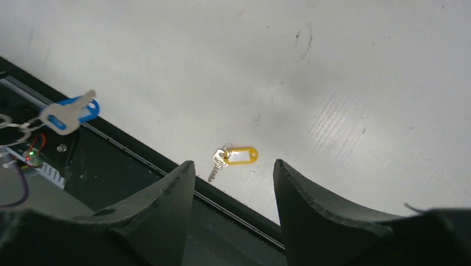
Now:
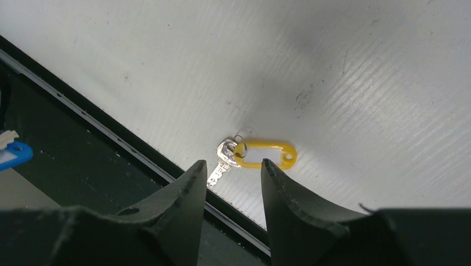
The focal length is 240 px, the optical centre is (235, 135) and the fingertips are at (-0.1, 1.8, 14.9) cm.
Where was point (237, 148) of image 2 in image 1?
[225, 154]
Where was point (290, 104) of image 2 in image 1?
[249, 125]
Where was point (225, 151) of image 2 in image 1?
[217, 156]
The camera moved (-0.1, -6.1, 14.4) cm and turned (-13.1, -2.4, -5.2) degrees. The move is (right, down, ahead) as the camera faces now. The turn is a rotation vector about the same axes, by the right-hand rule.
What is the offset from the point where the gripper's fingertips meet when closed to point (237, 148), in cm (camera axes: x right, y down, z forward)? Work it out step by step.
In image 1: (225, 154)
Lens distortion: small
Corrected for the turn = (225, 154) rotated by (13.1, 2.4, 5.2) degrees = (236, 98)
Disparity in y = 98 - 148 = -50 px
Pixels from centre = 98 - 135 = -37 px
Depth = (focal length * move down - pixels from centre * move ahead) / disparity = (240 * (-6.1) - (-37) * 14.4) / (-50) = (-1464 - (-532.8)) / (-50) = -931.2 / (-50) = 18.6 cm
Right of the camera = (x - centre x) * depth / focal length = (237 - 235) * 18.6 / 240 = 0.2 cm
Down from the camera = (y - centre y) * depth / focal length = (148 - 135) * 18.6 / 240 = 1.0 cm
From the fingertips = (right, down, depth) - fingertips = (0.2, 1.0, 18.6) - (-0.1, 1.8, 14.9) = (0.3, -0.8, 3.7) cm
Between the fingers? no
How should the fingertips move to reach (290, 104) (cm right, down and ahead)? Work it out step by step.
In image 1: (249, 125)
Lens distortion: small, but the point shifts too little to triangulate reliably
Depth by eye ≈ 16.8 cm
Right of the camera = (x - centre x) * depth / focal length = (290 - 235) * 16.8 / 240 = 3.9 cm
Down from the camera = (y - centre y) * depth / focal length = (104 - 135) * 16.8 / 240 = -2.2 cm
From the fingertips = (right, down, depth) - fingertips = (3.9, -2.2, 16.8) - (-0.1, 1.8, 14.9) = (4.0, -4.0, 1.9) cm
Between the fingers? no
